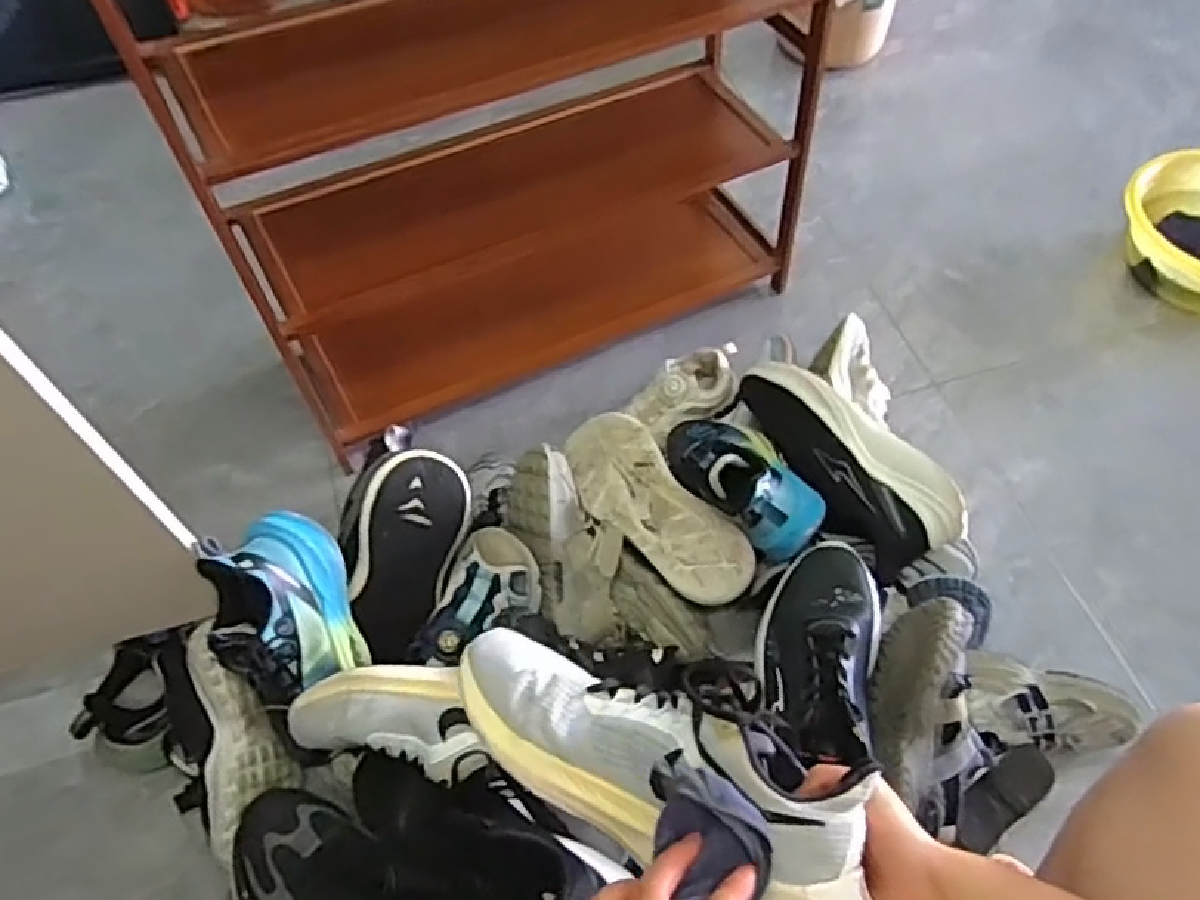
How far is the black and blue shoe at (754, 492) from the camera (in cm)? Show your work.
Opposite edges: (681, 421), (809, 546)
True span across the view: about 19.6 cm
Apparent span = sqrt((809 - 681)^2 + (546 - 421)^2) = 179 px
Focal length: about 840 px
Depth = focal length * true span / apparent span = 840 * 19.6 / 179 = 92.0 cm
